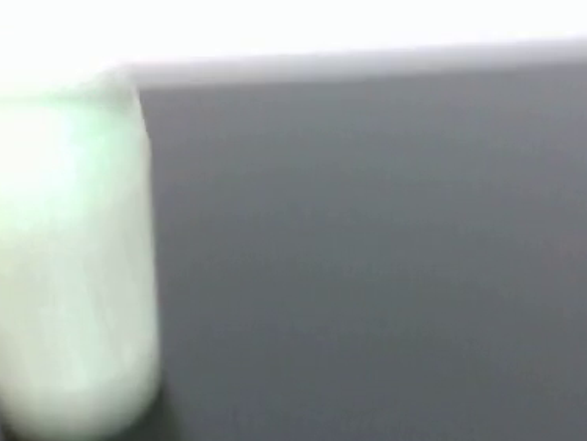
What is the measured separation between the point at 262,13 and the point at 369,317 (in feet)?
1.046

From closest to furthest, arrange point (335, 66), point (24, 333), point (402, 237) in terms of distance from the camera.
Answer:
point (24, 333)
point (402, 237)
point (335, 66)

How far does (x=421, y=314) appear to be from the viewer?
385 mm

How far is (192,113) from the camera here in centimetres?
56.5

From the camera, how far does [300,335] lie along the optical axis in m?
0.376

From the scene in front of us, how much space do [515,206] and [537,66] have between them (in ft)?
0.587

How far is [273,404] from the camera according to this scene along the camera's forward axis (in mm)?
341

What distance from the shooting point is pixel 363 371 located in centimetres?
35.5

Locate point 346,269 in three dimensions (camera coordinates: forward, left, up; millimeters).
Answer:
(416, -23, -21)

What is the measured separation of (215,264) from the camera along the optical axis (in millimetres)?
425

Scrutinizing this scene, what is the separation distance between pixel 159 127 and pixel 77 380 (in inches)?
9.82

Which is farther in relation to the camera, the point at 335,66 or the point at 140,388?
the point at 335,66

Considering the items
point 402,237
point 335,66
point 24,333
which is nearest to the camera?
point 24,333

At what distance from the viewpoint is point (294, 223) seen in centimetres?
45.2

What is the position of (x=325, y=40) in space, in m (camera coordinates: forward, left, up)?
(0.654, -0.022, 0.122)

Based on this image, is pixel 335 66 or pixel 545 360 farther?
pixel 335 66

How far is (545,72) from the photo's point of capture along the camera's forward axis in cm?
59.2

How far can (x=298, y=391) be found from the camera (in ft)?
1.138

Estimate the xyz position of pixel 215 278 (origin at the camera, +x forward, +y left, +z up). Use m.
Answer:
(0.416, 0.034, -0.026)

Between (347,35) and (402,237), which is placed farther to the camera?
(347,35)

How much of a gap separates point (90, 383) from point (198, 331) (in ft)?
0.205

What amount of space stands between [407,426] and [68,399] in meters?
0.119
